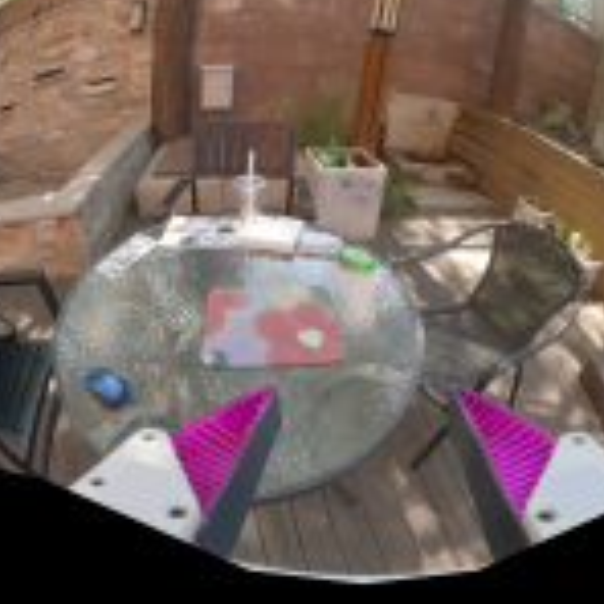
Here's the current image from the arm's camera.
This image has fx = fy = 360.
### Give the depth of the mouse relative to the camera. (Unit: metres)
0.5 m.

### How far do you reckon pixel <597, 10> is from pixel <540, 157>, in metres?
3.6 m.

